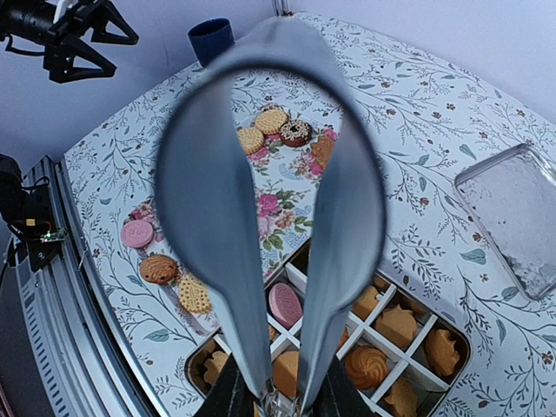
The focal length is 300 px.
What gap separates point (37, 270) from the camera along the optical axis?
1.178 feet

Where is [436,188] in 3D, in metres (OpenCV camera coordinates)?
(0.194, -0.022, 0.331)

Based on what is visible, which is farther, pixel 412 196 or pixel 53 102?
pixel 53 102

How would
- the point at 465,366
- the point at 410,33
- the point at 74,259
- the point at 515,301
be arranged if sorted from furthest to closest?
the point at 410,33 → the point at 74,259 → the point at 515,301 → the point at 465,366

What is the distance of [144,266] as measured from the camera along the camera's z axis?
312mm

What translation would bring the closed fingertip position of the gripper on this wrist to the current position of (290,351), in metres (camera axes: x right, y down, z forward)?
(0.008, 0.066, 0.130)

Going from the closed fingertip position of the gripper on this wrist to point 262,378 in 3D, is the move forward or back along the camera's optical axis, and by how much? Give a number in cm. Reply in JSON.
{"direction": "back", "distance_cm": 2.5}

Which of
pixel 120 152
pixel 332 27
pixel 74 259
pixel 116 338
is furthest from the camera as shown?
pixel 332 27

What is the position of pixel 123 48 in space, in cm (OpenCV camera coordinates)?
(-34.6, -35.4, 53.3)

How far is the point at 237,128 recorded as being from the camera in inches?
17.41

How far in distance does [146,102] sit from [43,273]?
1.265 ft

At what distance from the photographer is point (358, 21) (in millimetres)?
591

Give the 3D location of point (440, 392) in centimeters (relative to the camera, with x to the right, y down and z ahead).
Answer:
(12.9, 14.8, 18.0)

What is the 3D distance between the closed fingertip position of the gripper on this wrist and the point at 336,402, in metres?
0.038

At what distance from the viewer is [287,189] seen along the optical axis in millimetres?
361

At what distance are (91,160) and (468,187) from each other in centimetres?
61.8

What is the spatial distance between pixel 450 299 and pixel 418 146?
21.1 cm

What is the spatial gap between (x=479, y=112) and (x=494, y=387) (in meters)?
0.400

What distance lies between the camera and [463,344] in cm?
19.2

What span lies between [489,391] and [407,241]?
188 mm

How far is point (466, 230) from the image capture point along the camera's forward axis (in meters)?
0.294

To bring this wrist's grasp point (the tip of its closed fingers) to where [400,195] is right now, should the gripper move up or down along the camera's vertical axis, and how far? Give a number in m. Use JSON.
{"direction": "up", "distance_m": 0.066}

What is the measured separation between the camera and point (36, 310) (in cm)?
32.1

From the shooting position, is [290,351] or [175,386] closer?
[290,351]

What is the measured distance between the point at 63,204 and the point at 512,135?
76.3 centimetres

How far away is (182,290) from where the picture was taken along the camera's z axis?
0.981 ft

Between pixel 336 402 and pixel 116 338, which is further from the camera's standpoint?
pixel 116 338
